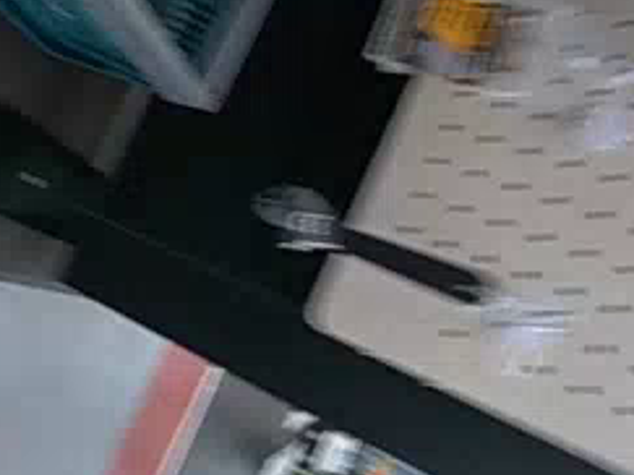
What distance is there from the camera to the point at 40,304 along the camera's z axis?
1672mm

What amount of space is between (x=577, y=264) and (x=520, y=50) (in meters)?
0.155

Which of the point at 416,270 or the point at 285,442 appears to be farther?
the point at 285,442

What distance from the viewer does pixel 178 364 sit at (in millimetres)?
2910

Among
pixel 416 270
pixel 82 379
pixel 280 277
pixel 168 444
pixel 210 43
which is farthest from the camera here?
pixel 168 444

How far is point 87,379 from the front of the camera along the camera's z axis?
2.106 metres

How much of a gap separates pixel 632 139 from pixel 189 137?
35.7 cm

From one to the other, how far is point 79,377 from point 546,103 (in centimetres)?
202.3

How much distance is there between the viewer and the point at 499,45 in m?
0.360

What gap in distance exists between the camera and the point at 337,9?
1.680 feet

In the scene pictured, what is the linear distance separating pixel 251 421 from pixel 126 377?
2.128m

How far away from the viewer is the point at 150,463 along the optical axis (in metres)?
3.065

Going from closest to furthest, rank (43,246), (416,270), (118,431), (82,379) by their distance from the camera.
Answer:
(416,270)
(43,246)
(82,379)
(118,431)

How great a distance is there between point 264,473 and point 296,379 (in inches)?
192.68

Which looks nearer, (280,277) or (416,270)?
(416,270)

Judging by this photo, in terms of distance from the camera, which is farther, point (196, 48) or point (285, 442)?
point (285, 442)

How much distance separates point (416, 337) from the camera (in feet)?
1.395

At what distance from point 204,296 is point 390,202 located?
0.600 feet

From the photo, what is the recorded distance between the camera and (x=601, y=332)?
405mm

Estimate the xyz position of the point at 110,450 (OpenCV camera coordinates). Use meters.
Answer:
(-0.954, 0.983, 2.546)

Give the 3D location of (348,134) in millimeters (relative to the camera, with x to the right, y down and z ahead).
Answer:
(25, -88, 485)

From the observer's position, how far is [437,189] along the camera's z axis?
44.3 centimetres

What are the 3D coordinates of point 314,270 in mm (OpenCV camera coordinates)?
(-4, 26, 465)
